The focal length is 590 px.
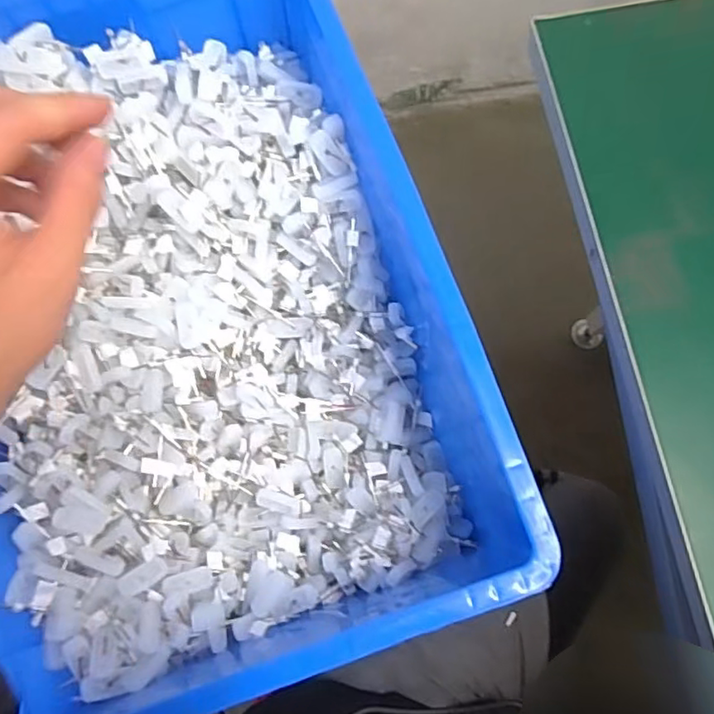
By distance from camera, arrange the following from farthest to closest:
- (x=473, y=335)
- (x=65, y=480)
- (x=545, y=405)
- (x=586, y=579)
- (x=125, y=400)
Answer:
1. (x=545, y=405)
2. (x=586, y=579)
3. (x=125, y=400)
4. (x=65, y=480)
5. (x=473, y=335)

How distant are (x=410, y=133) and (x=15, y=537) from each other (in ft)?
3.62

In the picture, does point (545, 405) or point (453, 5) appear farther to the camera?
point (545, 405)

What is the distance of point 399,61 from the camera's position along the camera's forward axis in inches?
46.34

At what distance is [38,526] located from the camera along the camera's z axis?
49.2 cm

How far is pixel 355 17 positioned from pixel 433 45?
0.17 metres

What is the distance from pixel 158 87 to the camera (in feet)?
1.79

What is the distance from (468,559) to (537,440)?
0.72 metres

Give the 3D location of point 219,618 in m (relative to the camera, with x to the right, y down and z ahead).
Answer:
(-0.120, 0.229, 0.492)

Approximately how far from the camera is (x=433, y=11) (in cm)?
109.4

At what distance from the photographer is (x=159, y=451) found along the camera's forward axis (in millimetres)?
538

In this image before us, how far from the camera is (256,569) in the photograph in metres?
0.51

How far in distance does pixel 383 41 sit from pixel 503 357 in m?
0.66

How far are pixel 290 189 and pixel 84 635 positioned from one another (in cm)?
41.8

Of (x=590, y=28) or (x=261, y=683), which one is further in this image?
(x=590, y=28)

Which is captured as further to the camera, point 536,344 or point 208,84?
point 536,344

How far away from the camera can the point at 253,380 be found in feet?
1.84

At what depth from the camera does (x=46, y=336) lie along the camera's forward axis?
0.770ft

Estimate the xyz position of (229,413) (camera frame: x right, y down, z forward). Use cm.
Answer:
(-13.1, 6.2, 59.6)

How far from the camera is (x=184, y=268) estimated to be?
576 mm

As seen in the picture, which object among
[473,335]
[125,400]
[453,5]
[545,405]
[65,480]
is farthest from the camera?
[545,405]

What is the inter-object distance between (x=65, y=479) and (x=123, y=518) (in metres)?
0.06

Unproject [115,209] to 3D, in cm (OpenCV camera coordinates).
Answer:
(-21.4, -12.7, 53.5)
